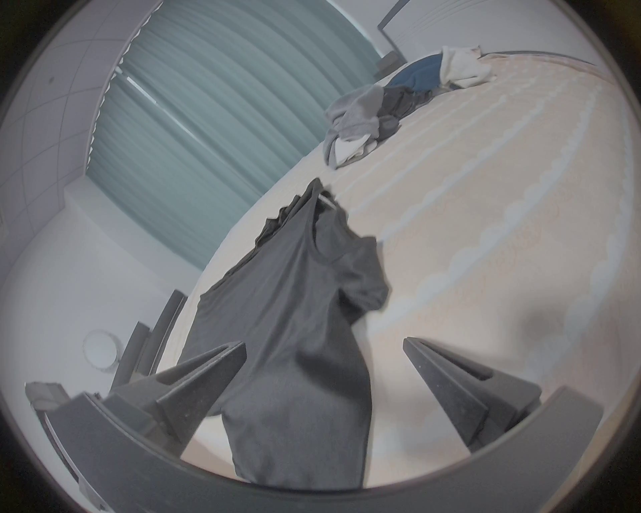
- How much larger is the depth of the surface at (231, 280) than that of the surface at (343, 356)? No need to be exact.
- 29 cm.
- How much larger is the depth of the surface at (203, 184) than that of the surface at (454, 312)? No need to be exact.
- 145 cm.
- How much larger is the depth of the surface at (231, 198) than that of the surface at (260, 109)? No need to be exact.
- 53 cm.
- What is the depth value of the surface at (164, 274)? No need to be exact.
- 187 cm.
